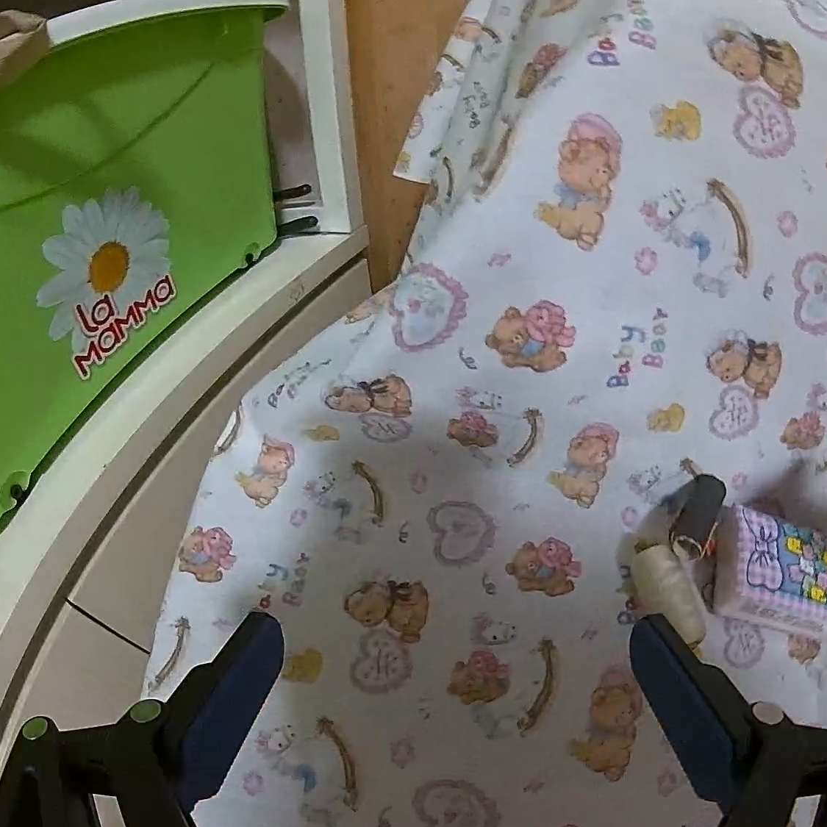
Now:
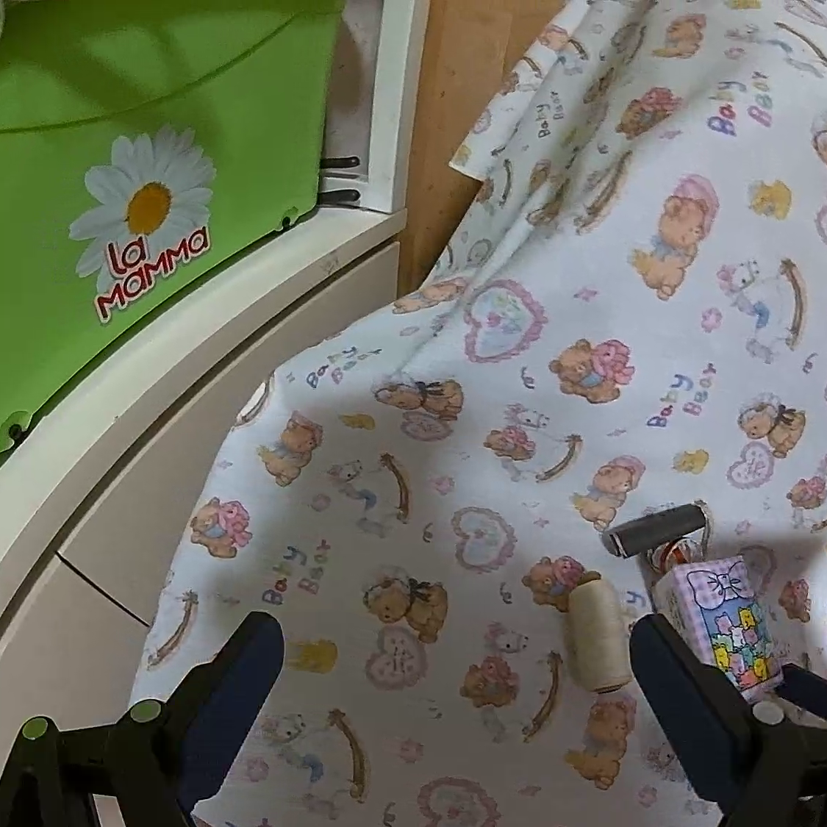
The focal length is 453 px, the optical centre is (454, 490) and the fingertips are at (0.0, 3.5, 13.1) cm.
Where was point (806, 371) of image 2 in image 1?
[767, 297]
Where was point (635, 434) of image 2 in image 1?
[597, 399]
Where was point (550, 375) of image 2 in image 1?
[489, 351]
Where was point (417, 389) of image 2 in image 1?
[361, 390]
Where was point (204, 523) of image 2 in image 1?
[190, 552]
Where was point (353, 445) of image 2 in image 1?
[323, 457]
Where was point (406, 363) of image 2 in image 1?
[347, 366]
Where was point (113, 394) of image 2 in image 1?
[102, 445]
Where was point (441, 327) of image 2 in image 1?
[372, 324]
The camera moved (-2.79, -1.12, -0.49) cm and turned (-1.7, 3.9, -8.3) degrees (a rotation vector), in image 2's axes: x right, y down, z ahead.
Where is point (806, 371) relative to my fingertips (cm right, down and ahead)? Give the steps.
In image 1: (767, 297)
Lens distortion: too large to triangulate
Depth ~ 14.9 cm
Right of the camera ~ 15.4 cm
Down from the camera ~ -5.2 cm
From the fingertips = (right, down, depth) - fingertips = (15.4, -5.2, 14.9) - (0.0, 3.5, 13.1) = (15.4, -8.7, 1.8) cm
Between the fingers? no
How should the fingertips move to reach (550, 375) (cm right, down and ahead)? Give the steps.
In image 1: (489, 351)
Lens distortion: small
With the camera's turn undone = (489, 351) rotated by (1.7, -3.9, 8.3) degrees = (479, 341)
Disparity in x = 479 - 550 = -71 px
Pixels from centre = 479 - 454 = 25 px
Depth = (focal length * move right - pixels from centre * move ahead) / disparity = (453 * (-2.79) - 25 * (-0.49)) / (-71) = (-1263.87 - (-12.25)) / (-71) = -1251.62 / (-71) = 17.6 cm
Right of the camera ~ 3.9 cm
Down from the camera ~ -4.6 cm
From the fingertips = (right, down, depth) - fingertips = (3.9, -4.6, 17.6) - (0.0, 3.5, 13.1) = (3.9, -8.1, 4.5) cm
Between the fingers? no
